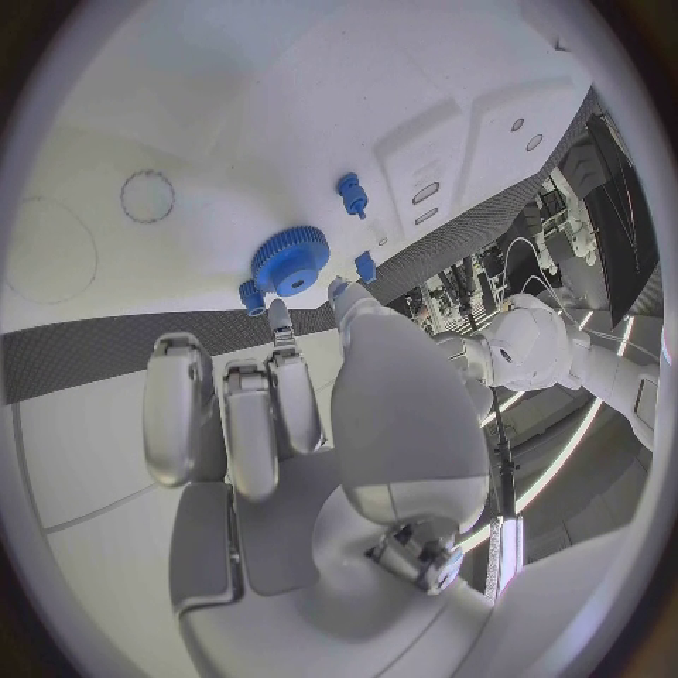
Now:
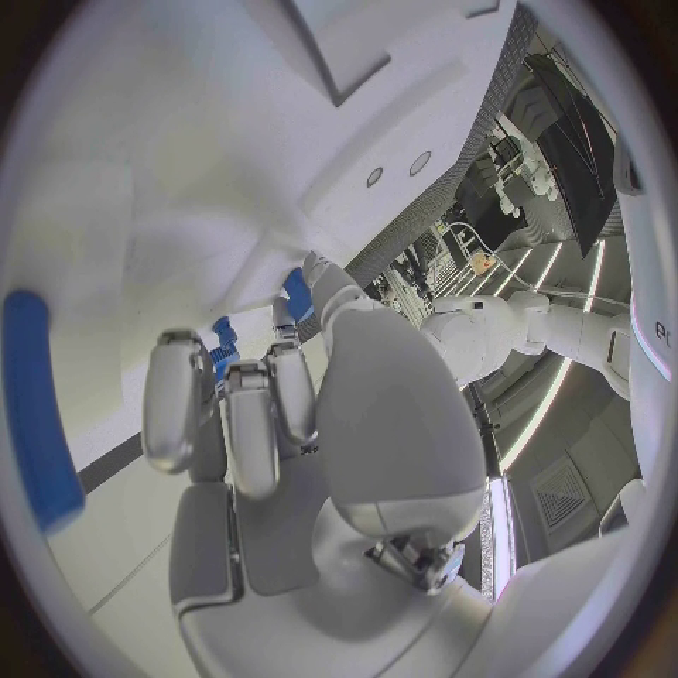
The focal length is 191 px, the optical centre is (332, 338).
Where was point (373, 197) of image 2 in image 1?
[500, 150]
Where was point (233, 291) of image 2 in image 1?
[392, 140]
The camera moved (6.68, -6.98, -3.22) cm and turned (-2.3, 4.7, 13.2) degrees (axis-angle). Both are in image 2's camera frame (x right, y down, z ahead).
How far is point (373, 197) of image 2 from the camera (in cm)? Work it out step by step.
In image 1: (500, 150)
Lens distortion: too large to triangulate
Depth by eye ≈ 12.6 cm
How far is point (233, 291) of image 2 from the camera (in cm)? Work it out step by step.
In image 1: (392, 140)
Lens distortion: too large to triangulate
Depth by eye ≈ 10.9 cm
